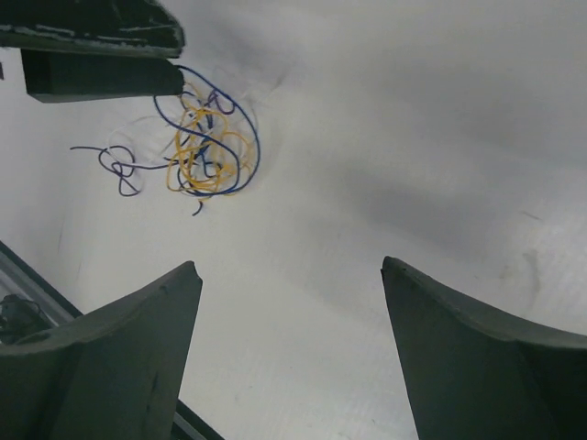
Is the surface at 233,184 nearer than 10 centimetres to the camera or not? Return a boolean.
Answer: False
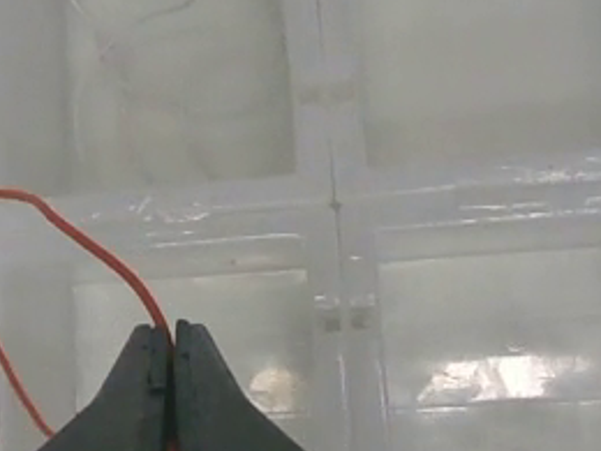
Is the surface at 3,327 nearer than 12 centimetres to the camera or not? Return a boolean.
Answer: False
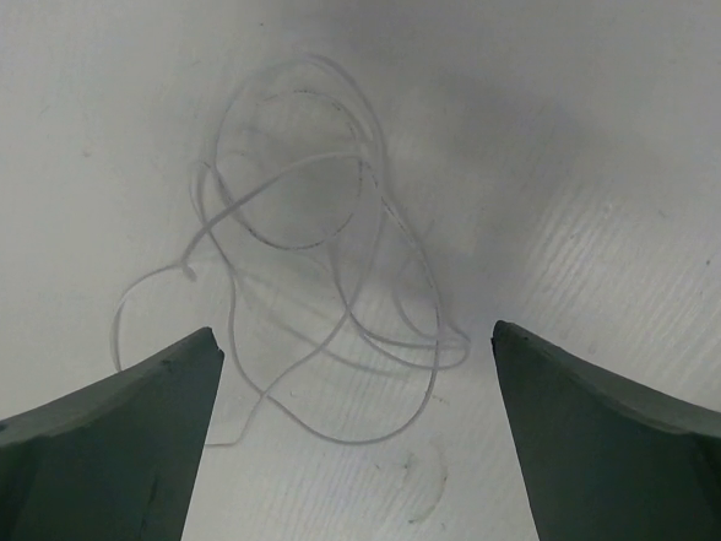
Is the surface at 385,456 nearer than 33 centimetres to the camera or not? Return a boolean.
Answer: True
